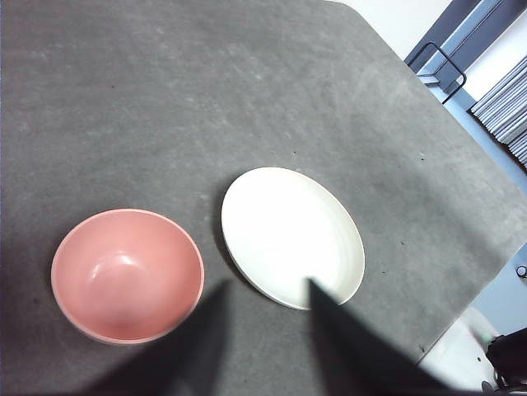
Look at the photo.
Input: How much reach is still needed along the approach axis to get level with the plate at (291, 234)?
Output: roughly 32.8 cm
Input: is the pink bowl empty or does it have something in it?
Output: It's empty.
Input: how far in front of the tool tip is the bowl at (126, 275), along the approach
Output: roughly 20.0 cm
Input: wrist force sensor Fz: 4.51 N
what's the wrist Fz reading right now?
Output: The wrist Fz reading is 4.51 N.
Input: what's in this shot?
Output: A pink bowl and a white oval dish sit on a dark grey tabletop, with blurry gripper fingers at the bottom edge.
